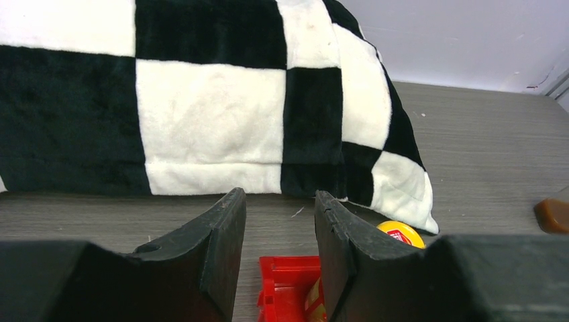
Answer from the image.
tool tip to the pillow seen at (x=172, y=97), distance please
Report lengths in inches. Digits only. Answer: 7.3
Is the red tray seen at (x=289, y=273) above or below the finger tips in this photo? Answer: below
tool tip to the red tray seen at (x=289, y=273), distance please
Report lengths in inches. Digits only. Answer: 7.2
